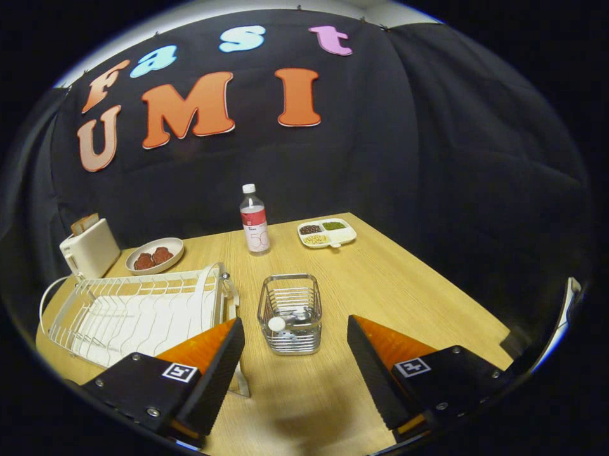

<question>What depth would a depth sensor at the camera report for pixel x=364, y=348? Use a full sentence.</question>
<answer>In camera coordinates, pixel x=364, y=348 has a depth of 101 mm.</answer>
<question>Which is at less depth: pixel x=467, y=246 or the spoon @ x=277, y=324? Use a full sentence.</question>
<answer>Of pixel x=467, y=246 and the spoon @ x=277, y=324, the lower depth value goes to the spoon @ x=277, y=324.</answer>
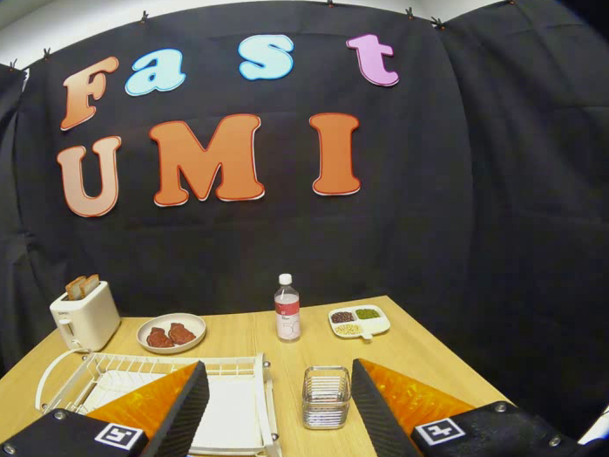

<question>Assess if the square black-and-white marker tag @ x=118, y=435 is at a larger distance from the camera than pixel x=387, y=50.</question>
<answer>No.</answer>
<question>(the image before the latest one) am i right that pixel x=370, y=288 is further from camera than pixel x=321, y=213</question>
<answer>No.</answer>
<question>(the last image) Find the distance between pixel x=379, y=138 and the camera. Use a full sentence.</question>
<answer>Pixel x=379, y=138 has a depth from the camera of 851 mm.</answer>
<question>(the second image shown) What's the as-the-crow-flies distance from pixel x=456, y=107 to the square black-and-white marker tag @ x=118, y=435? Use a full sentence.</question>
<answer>Pixel x=456, y=107 and the square black-and-white marker tag @ x=118, y=435 sit about 1168 mm from each other.</answer>
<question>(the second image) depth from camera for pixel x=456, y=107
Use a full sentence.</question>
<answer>The distance from the camera to pixel x=456, y=107 is 847 mm.</answer>
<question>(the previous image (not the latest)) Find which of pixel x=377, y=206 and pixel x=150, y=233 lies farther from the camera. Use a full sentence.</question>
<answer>As for pixel x=377, y=206 and pixel x=150, y=233, the farther away is pixel x=377, y=206.</answer>
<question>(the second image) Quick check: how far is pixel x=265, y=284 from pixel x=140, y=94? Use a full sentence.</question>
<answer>The direct distance between pixel x=265, y=284 and pixel x=140, y=94 works out to 835 mm.</answer>
